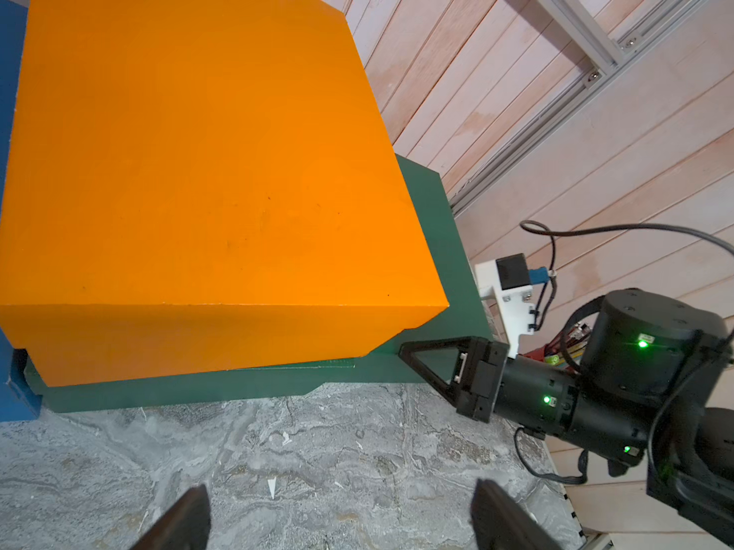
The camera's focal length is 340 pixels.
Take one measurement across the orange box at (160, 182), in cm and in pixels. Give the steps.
True span ≈ 25.5 cm
Edges: (4, 197), (395, 160)
Span in pixels = √((395 − 4)² + (197 − 160)²) = 393 px
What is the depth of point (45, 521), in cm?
26.5
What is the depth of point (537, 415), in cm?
27.1
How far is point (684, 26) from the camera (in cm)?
53.9
